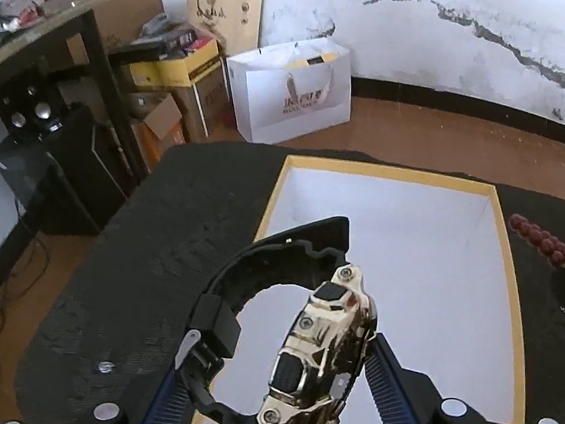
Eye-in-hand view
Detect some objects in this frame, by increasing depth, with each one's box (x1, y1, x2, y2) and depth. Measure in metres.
- cardboard box: [124, 92, 186, 169]; 1.075 m
- yellow box: [129, 38, 219, 88]; 1.092 m
- white paper bag: [228, 38, 351, 143]; 1.132 m
- cardboard box: [170, 60, 231, 142]; 1.299 m

